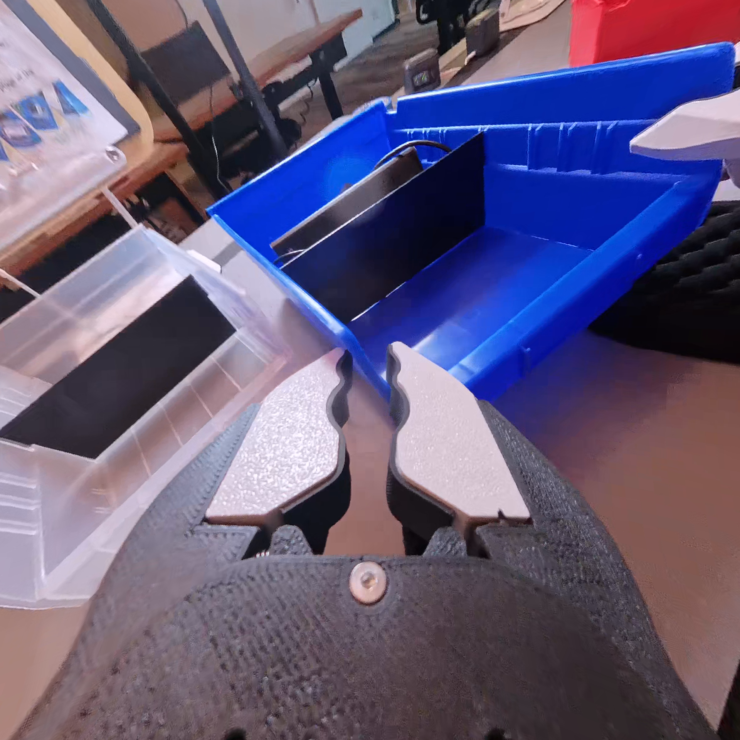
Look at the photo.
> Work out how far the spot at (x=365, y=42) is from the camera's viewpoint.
I'd estimate 183.4 inches.
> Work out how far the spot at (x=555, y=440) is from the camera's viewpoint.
Around 7.2 inches.
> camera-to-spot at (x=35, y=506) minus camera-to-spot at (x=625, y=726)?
My estimate is 7.3 inches.
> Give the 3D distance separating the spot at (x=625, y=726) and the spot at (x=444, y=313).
~8.7 inches
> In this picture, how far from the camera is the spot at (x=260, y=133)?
Looks like 75.8 inches.
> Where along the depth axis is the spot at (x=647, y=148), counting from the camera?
Looks like 6.1 inches.
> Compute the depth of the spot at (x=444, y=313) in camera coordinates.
Estimated at 9.4 inches.
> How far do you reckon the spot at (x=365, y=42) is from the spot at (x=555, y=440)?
The distance is about 263.0 inches.
